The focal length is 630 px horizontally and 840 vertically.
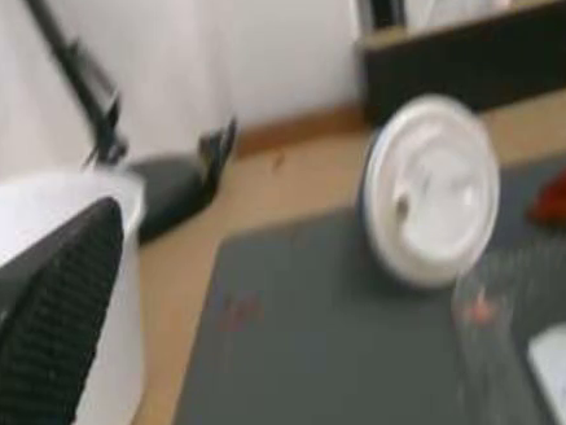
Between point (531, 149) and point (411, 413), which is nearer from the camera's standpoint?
point (411, 413)

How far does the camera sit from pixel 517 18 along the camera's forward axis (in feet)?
2.107

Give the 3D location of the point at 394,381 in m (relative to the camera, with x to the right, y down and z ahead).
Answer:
(0.062, 0.070, 0.355)

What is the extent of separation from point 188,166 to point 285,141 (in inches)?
5.17

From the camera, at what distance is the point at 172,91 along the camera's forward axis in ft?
2.586

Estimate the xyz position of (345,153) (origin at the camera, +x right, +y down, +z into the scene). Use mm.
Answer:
(67, -48, 673)

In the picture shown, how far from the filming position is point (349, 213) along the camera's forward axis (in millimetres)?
547

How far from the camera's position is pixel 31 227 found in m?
0.463

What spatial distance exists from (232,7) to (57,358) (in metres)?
0.643

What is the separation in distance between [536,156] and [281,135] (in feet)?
0.995

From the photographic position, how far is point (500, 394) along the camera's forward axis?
31.5 centimetres

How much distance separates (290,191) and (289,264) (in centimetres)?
14.0

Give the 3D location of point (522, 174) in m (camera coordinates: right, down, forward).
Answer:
(0.201, -0.024, 0.519)

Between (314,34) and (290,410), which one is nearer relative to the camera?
(290,410)

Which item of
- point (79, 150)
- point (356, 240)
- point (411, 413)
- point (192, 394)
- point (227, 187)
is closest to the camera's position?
point (411, 413)

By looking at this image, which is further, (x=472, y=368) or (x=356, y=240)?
(x=356, y=240)

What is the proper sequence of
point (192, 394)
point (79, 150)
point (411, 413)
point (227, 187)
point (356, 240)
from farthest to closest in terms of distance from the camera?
point (79, 150) > point (227, 187) > point (356, 240) > point (192, 394) > point (411, 413)

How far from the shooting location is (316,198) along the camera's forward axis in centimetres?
59.0

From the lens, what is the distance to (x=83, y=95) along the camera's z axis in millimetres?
640

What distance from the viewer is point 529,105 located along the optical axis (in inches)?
25.85

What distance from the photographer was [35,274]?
94mm

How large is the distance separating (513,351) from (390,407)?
7.0 centimetres

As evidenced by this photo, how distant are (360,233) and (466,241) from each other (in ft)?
0.401
